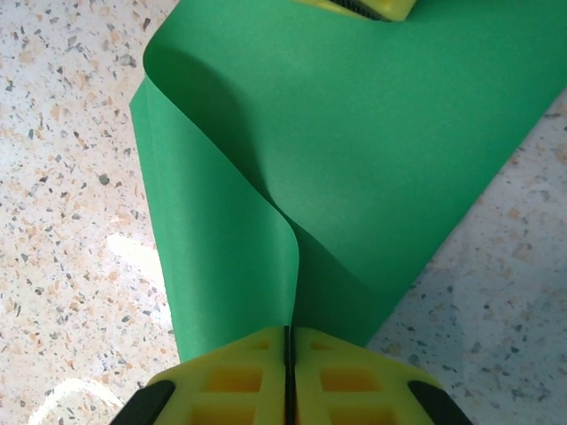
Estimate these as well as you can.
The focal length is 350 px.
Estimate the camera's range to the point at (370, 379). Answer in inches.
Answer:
2.6 in
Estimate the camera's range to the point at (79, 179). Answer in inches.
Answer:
4.3 in
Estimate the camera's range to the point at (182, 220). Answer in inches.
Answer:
3.8 in
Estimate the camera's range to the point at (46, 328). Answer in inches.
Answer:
4.6 in
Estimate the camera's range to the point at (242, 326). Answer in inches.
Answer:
3.8 in
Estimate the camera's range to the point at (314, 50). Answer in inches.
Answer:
3.4 in
